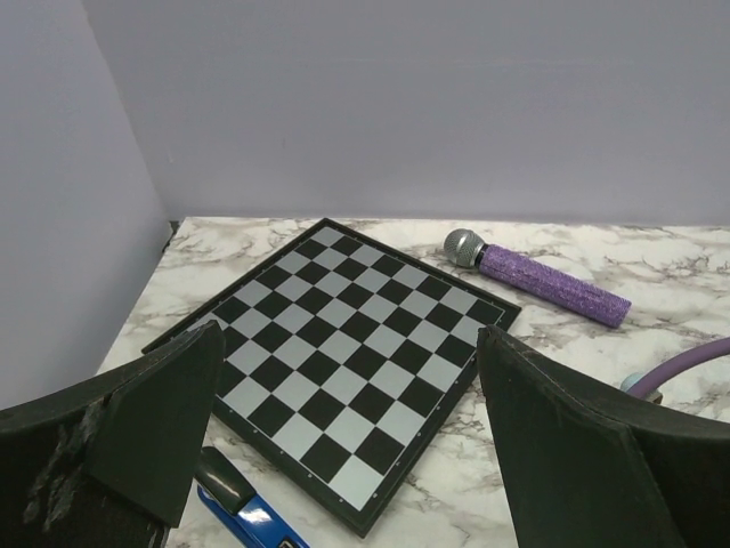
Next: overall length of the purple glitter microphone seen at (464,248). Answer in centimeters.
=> approx. 23.6 centimetres
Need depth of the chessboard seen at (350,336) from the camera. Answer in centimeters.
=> approx. 51.3 centimetres
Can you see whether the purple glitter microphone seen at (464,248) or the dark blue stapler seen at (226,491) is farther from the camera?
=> the purple glitter microphone
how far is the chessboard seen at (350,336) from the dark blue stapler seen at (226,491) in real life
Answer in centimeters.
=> approx. 21.1 centimetres
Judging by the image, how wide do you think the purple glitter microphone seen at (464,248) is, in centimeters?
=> approx. 3.9 centimetres
